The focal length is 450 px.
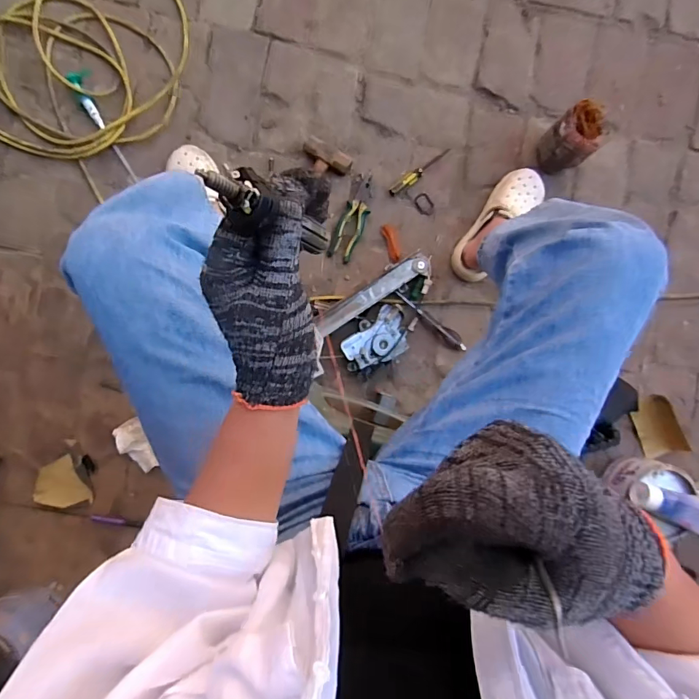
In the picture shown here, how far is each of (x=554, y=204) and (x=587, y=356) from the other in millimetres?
382

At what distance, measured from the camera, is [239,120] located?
3.008 feet

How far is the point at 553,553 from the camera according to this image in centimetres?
16.6

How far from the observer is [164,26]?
0.90 m

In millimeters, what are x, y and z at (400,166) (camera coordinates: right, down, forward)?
(109, -389, 947)

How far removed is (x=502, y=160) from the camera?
3.060 ft

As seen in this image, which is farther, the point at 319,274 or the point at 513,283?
the point at 319,274

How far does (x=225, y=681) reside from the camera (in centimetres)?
22.0

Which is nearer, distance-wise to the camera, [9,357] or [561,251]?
[561,251]

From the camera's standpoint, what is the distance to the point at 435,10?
36.63 inches

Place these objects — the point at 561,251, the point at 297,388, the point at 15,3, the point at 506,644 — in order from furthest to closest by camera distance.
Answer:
the point at 15,3 → the point at 561,251 → the point at 297,388 → the point at 506,644

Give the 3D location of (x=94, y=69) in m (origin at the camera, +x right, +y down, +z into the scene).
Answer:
(-0.506, -0.557, 0.885)

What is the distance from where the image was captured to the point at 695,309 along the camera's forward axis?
91.8cm

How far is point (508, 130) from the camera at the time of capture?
3.067 ft

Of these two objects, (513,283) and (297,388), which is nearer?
(297,388)

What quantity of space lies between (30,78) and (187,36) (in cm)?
31.7

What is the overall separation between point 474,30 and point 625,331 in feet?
2.65

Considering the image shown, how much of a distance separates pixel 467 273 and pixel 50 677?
2.778ft

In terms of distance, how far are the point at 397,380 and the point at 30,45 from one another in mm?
981

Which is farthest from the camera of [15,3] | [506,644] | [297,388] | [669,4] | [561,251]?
[669,4]

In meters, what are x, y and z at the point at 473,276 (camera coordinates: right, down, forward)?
(0.250, -0.147, 0.899)

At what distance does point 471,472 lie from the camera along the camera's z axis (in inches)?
6.83

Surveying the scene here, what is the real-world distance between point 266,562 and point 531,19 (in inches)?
45.31
